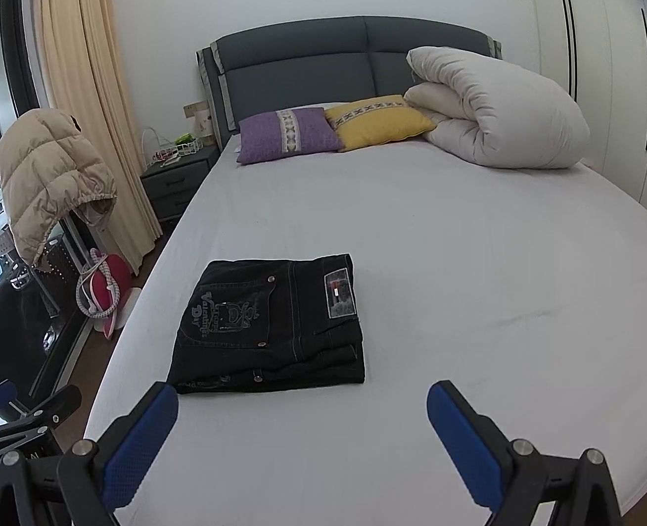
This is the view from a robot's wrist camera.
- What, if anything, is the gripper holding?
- The gripper is not holding anything; its two blue-padded fingers are open and empty.
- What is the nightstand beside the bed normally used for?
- It is normally used to keep small items within reach of someone in bed.
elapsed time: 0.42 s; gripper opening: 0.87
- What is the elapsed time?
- 0.42 s
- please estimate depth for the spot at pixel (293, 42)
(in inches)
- The spot at pixel (293, 42) lies at roughly 55.1 inches from the camera.
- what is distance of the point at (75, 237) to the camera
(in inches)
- From the lens, the point at (75, 237) is about 39.3 inches away.
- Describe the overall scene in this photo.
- A bedroom is shown with a large bed covered by a white sheet and backed by a dark gray headboard. Folded black pants lie on the bed, with a purple pillow, a yellow pillow and a bundled white duvet near the head. A beige curtain, a dark nightstand and a puffy beige garment are on the left.
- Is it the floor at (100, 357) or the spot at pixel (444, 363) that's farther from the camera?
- Between the floor at (100, 357) and the spot at pixel (444, 363), the object deeper in the scene is the floor at (100, 357).
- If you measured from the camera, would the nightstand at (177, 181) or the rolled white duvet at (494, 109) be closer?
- Out of the nightstand at (177, 181) and the rolled white duvet at (494, 109), closest to the camera is the rolled white duvet.
